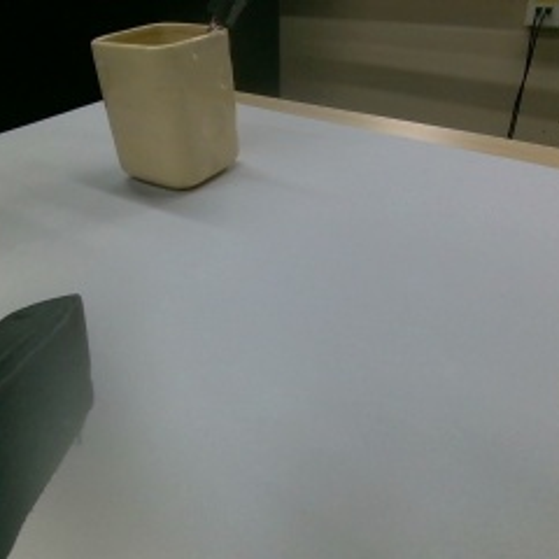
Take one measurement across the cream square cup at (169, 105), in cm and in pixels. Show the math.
True size: about 9.9 cm
Opposite edges: (108, 118), (234, 93)
Size in the image = sqrt((234 - 108)^2 + (118 - 93)^2) = 128 px
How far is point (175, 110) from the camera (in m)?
0.366
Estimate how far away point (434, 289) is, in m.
0.285
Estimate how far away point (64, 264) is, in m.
0.327
